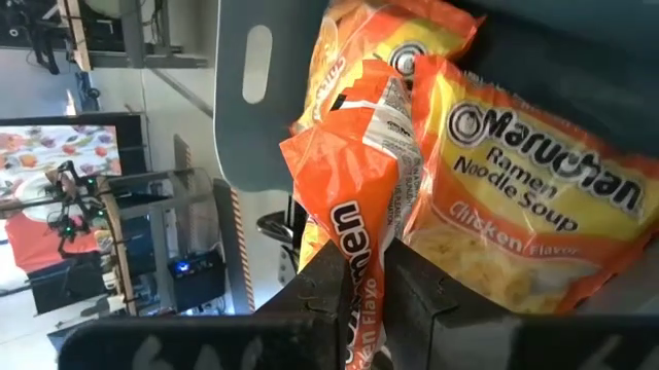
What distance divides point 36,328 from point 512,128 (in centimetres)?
427.3

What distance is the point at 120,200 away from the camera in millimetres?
3115

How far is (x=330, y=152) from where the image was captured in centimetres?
8.2

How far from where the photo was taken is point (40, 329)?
308.5cm

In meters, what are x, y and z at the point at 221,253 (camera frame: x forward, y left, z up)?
(3.122, 1.037, -0.612)

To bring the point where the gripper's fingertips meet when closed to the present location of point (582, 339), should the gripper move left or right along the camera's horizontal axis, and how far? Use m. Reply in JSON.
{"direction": "right", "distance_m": 0.017}

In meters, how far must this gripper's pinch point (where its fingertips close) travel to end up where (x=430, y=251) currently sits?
0.090

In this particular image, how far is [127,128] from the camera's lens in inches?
144.12

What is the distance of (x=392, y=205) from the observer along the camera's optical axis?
0.084 meters

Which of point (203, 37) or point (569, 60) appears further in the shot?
point (203, 37)

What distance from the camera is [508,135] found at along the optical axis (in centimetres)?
16.3

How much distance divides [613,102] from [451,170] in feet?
0.284

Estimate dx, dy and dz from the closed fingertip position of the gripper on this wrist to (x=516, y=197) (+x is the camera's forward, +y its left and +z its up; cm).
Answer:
(5.8, -8.3, 1.4)

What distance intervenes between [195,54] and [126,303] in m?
2.317

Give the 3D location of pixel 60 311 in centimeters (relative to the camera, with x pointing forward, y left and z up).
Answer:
(314.0, 259.2, -118.0)

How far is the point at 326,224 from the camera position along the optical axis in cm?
8.1

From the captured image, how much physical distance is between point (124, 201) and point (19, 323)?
1401mm

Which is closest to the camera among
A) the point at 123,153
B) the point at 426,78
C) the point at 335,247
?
the point at 335,247

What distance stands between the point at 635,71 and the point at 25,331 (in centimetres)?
433.8

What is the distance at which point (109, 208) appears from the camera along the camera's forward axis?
2.877 meters

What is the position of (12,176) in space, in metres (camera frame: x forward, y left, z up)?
(2.817, 2.727, 0.102)

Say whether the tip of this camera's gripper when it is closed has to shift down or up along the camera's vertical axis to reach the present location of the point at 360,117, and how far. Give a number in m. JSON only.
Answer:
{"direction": "up", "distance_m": 0.038}

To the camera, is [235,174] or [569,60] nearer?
[569,60]

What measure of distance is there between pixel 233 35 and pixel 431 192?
7.50 inches

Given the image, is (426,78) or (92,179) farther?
(92,179)

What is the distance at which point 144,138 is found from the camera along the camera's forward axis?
3.960m

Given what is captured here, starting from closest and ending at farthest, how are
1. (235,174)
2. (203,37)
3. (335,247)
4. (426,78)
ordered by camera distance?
(335,247)
(426,78)
(235,174)
(203,37)
